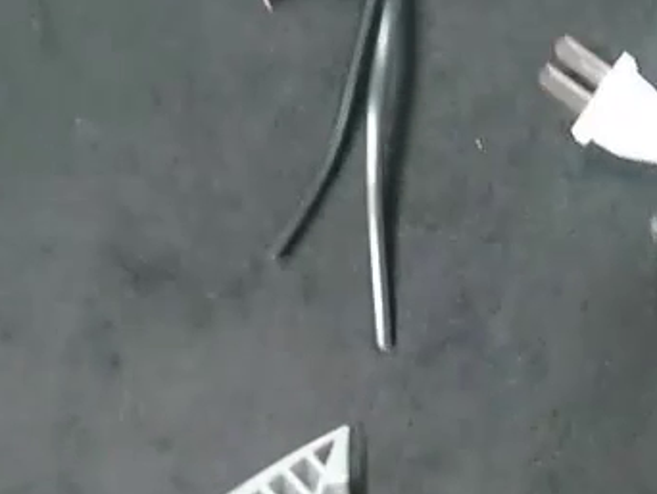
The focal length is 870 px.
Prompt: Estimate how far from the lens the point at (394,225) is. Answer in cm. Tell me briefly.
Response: It's roughly 24.8cm from the lens.

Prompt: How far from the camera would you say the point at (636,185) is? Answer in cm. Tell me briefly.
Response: It's 23.2cm away.

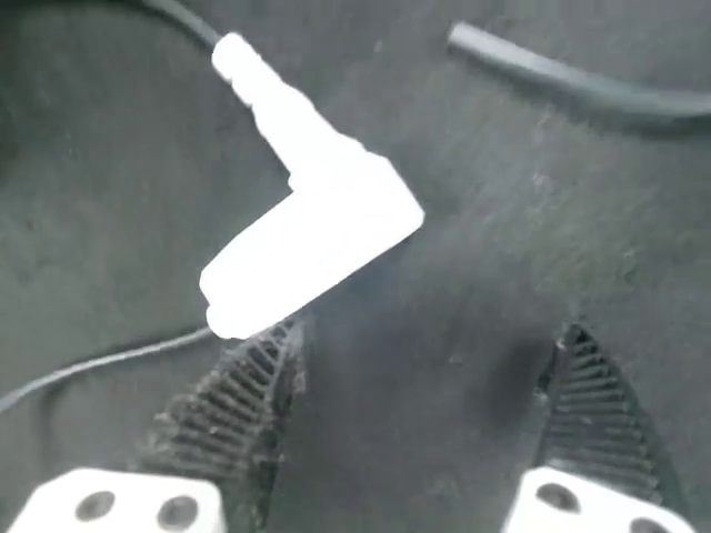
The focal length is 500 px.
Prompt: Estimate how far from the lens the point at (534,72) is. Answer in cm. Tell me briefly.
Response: It's roughly 12.6cm from the lens.

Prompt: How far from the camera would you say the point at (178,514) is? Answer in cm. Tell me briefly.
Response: It's 7.3cm away.

